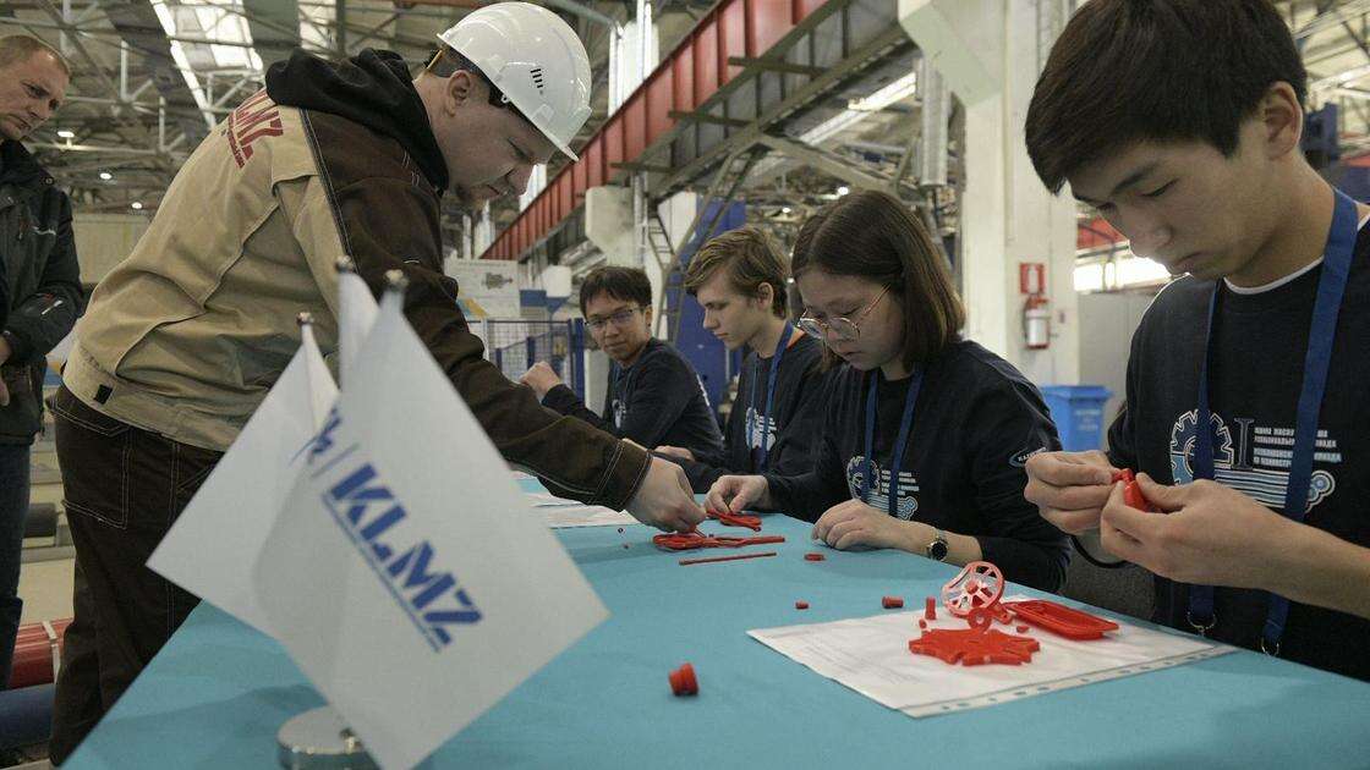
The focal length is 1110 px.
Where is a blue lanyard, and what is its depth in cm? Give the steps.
Position in the image: (1304, 412)
Endpoints: (1206, 631), (1346, 194)
Size in pixels = √((1346 − 1206)² + (631 − 194)²) = 459 px
True size ≈ 37.5 cm
Depth = focal length × true size ÷ size in pixels = 1110 × 37.5 ÷ 459 = 90.7 cm
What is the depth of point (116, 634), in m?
1.114
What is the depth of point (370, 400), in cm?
57.2
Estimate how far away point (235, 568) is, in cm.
66.5
